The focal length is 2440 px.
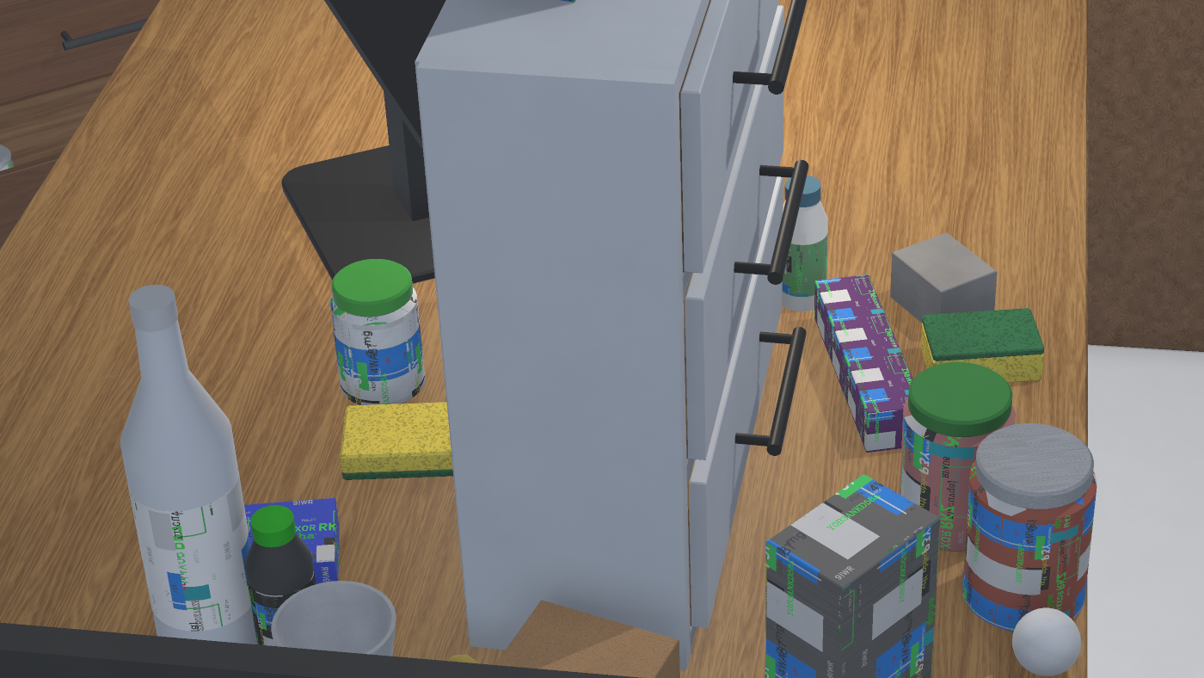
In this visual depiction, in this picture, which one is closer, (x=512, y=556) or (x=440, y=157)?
(x=440, y=157)

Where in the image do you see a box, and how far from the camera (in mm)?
(941, 279), 2034 mm

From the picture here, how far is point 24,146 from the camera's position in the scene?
10.024 ft

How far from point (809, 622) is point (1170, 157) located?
5.158 ft

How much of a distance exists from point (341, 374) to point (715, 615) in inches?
15.79

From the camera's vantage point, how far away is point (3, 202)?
9.343ft

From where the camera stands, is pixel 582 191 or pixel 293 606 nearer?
pixel 582 191

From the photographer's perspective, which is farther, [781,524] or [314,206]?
[314,206]

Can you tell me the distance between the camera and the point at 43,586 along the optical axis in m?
1.833

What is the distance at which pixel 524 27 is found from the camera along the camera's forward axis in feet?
4.992

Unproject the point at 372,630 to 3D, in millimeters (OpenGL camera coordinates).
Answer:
(-161, -204, -1711)

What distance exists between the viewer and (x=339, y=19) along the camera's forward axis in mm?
2239

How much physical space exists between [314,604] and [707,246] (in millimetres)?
387

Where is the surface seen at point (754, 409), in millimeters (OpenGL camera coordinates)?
(120, -56, -1919)

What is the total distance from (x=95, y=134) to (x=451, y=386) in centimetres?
87.1

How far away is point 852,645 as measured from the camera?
1615mm

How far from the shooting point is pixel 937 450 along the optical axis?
1769 millimetres

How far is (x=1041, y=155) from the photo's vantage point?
7.462 ft

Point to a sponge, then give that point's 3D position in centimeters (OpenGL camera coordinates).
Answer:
(985, 342), at (31.2, -0.2, -198.4)
